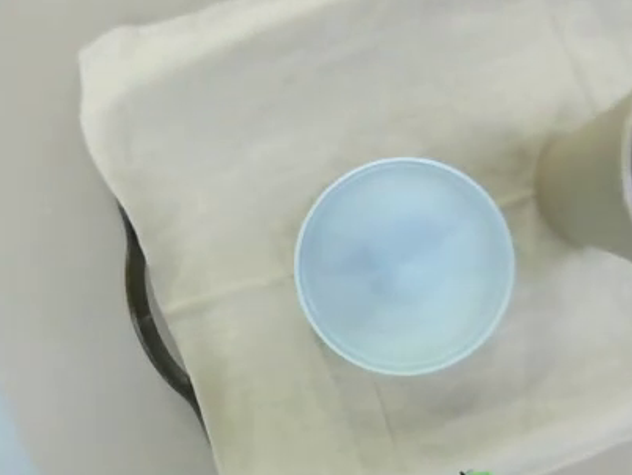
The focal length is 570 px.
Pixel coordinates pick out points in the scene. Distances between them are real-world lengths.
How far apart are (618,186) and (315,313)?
17.8 centimetres

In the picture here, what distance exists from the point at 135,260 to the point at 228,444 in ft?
0.423

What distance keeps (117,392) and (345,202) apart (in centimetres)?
19.1

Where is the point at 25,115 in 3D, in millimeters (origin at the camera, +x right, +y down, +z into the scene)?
(-190, -85, 339)

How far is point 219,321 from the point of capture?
1.105 feet

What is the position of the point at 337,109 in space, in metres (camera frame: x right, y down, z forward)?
(0.012, -0.073, 0.320)

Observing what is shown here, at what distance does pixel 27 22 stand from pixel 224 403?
0.287 meters

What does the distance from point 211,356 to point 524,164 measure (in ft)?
0.724

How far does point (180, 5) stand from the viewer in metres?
0.336

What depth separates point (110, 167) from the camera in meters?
0.320

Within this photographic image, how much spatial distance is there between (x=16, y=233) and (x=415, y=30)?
0.282 metres

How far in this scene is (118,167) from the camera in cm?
31.9

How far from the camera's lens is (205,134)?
31.9 centimetres

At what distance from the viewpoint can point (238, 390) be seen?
1.101 feet

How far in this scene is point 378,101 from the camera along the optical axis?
0.320 m

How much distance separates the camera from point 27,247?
0.344m

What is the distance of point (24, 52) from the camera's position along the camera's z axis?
1.111 ft

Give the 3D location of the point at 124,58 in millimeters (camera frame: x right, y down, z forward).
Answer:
(-112, -108, 316)
